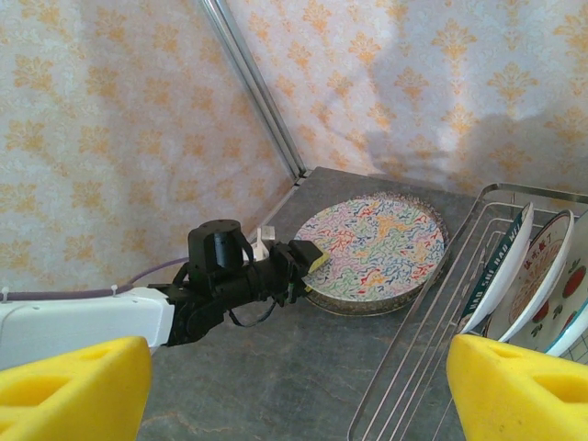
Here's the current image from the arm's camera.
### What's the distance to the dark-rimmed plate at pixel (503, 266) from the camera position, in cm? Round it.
Somewhere near 35 centimetres.

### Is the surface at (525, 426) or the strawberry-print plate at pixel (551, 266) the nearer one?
Closer: the surface at (525, 426)

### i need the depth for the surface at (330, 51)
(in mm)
Roughly 614 millimetres from the viewpoint.

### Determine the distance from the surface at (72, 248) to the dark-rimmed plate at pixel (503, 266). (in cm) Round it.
Just about 65 centimetres.

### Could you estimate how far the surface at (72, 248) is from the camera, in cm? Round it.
Maybe 62 centimetres.

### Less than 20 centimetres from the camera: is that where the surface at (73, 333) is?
no

